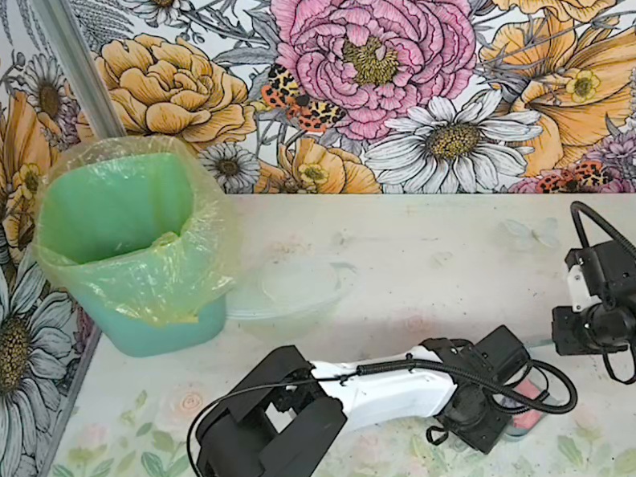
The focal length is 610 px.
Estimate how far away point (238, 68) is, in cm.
104.0
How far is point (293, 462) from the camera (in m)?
0.494
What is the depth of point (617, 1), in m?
0.964
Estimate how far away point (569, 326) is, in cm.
83.2
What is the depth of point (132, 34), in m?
0.987
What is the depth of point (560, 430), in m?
0.929
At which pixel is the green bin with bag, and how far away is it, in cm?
(142, 230), 100.0 cm
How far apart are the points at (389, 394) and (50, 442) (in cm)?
66.6
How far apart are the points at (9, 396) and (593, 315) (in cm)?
80.7
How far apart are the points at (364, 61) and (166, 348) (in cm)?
57.9
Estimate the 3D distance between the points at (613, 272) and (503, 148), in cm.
50.8
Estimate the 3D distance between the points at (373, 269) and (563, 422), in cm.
42.3
